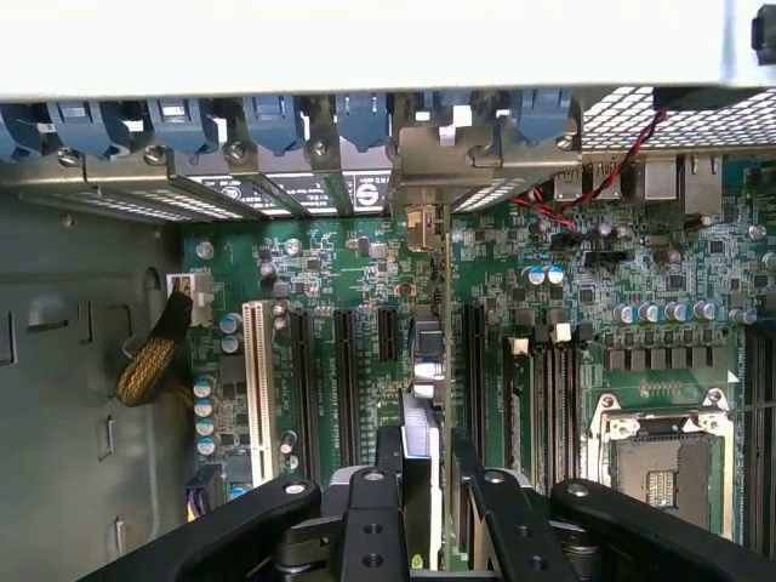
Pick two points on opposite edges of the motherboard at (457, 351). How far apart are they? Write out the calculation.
True size ≈ 27.4 cm
Edge pixels: (192, 351), (746, 351)
Size in the image = 746 − 192 = 554 px
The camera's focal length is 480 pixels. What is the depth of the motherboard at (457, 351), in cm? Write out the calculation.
Distance from the camera = focal length × true size ÷ size in the image = 480 × 27.4 ÷ 554 = 23.7 cm
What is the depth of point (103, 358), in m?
0.170
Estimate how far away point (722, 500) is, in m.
0.242
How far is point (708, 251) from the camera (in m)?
0.234
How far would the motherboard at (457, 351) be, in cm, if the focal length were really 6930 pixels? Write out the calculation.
Distance from the camera = focal length × true size ÷ size in the image = 6930 × 27.4 ÷ 554 = 342.7 cm
